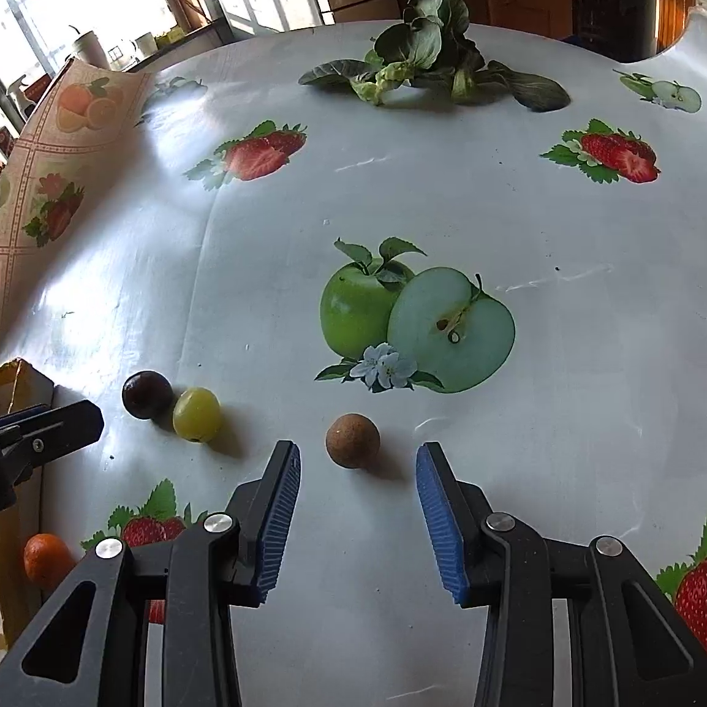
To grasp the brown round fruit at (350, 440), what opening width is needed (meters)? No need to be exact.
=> 0.02
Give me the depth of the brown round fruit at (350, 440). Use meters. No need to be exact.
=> 0.14
